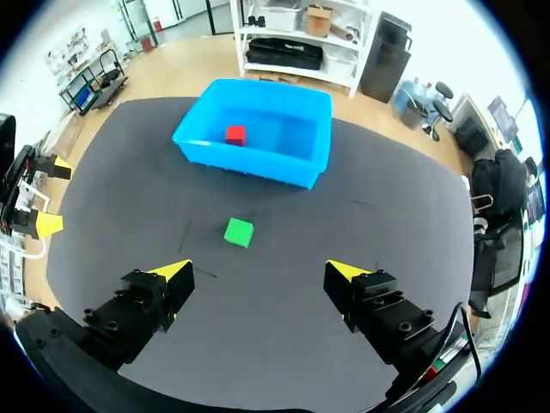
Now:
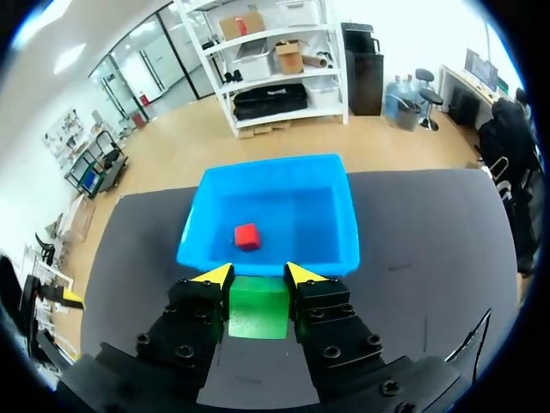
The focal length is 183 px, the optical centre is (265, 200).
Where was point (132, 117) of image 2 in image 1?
[141, 40]
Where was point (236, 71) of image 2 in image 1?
[261, 17]
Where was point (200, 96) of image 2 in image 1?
[216, 32]
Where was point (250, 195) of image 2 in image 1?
[246, 110]
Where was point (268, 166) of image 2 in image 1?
[270, 87]
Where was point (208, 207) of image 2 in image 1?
[208, 108]
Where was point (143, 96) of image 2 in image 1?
[157, 22]
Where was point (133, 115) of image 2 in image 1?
[143, 39]
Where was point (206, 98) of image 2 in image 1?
[222, 35]
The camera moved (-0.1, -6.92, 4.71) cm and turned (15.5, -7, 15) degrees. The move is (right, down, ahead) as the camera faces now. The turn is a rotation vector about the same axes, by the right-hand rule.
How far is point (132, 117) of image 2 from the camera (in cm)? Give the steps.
Match in image 1: (141, 40)
Lens distortion: too large to triangulate
Depth ≈ 287.2 cm
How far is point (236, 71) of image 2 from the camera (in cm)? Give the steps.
Match in image 1: (261, 17)
Lens distortion: too large to triangulate
Depth ≈ 129.8 cm
